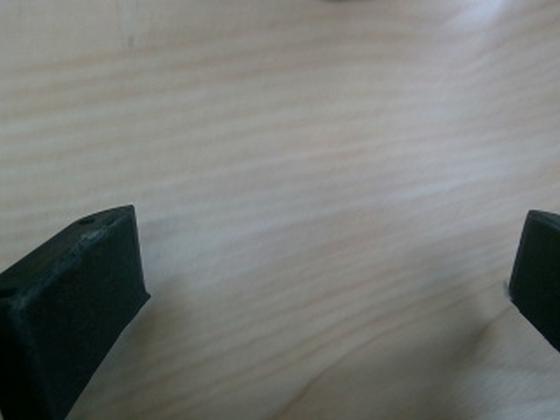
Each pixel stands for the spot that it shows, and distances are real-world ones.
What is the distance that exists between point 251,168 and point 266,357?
0.060 meters

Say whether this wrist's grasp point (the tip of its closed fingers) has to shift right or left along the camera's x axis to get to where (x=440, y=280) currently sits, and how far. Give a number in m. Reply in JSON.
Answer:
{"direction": "right", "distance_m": 0.035}

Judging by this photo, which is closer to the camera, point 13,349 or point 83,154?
point 13,349

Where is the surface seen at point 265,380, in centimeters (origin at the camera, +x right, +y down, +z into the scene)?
(-0.4, 4.5, 9.9)

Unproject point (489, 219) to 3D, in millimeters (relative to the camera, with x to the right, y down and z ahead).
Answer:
(67, 3, 120)

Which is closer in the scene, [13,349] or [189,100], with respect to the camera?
[13,349]

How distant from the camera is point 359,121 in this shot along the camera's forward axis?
137 millimetres

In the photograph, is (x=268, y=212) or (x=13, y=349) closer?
(x=13, y=349)

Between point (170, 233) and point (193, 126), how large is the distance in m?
0.041

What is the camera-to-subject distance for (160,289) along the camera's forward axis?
110mm

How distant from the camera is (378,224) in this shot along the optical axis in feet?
0.391

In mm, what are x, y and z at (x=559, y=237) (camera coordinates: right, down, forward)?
(56, 5, 74)

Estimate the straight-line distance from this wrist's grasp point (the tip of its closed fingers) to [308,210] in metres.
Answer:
0.011

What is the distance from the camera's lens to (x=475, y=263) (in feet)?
0.373

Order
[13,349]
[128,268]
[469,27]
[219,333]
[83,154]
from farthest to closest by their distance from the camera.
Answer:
[469,27]
[83,154]
[219,333]
[128,268]
[13,349]

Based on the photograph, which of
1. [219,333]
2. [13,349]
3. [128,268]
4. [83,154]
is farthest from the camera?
[83,154]

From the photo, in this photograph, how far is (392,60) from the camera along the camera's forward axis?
0.496 feet

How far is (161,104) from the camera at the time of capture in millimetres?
140

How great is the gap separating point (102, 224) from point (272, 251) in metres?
0.052

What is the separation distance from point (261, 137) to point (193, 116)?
0.086ft

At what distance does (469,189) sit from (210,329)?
9.4cm

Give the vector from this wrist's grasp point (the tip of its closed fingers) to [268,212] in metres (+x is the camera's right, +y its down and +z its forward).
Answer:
(-0.016, -0.007, 0.008)

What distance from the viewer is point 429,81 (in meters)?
0.146

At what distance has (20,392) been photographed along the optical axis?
58 mm

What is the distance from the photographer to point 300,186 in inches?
4.93

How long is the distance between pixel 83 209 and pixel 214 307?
5.3cm

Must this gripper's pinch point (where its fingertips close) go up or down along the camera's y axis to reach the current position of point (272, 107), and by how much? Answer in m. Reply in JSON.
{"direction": "up", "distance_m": 0.045}
